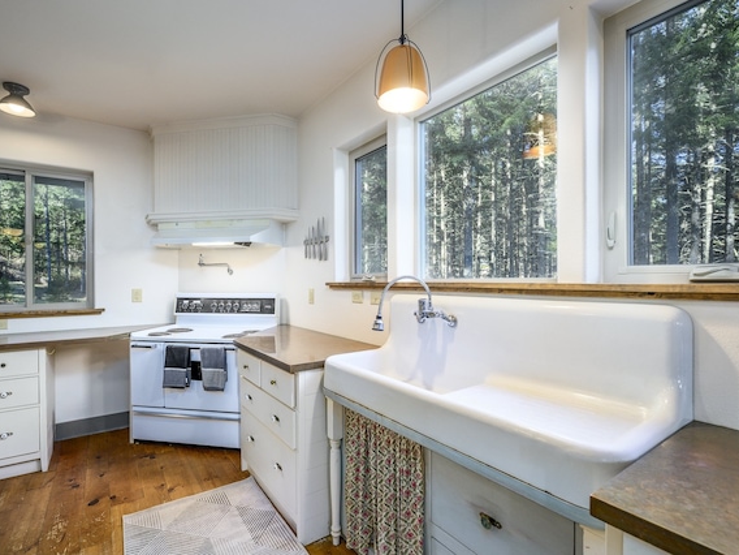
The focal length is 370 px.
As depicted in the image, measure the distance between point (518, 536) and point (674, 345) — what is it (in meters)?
0.62

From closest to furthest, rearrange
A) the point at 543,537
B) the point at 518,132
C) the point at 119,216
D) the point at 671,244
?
the point at 543,537, the point at 671,244, the point at 518,132, the point at 119,216

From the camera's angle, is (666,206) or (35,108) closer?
(666,206)

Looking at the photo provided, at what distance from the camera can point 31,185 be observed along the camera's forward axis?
8.78 feet

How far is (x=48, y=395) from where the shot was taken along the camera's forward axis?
7.44ft

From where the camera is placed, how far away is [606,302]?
3.63 feet

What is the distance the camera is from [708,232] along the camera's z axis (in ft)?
3.58

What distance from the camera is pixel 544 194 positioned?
1.47 m

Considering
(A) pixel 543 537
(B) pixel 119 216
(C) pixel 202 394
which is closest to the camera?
(A) pixel 543 537

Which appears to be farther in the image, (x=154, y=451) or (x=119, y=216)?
(x=119, y=216)

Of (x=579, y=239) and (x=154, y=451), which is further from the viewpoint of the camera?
(x=154, y=451)

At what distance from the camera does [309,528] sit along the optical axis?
1.61 m

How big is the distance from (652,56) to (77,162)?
136 inches

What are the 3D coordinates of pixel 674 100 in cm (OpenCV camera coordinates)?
(90, -52, 116)

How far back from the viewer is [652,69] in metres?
1.20

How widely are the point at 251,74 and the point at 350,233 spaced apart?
113cm

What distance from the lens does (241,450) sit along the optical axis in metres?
2.22

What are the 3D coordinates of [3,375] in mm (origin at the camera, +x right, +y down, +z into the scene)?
(-2111, 566, 2058)

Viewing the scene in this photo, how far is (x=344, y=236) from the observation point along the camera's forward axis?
2.49m

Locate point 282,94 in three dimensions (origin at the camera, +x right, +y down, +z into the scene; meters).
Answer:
(-0.59, -1.23, 2.50)

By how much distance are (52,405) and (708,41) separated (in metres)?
3.75

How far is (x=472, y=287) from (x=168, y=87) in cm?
227

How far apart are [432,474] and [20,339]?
2.60m
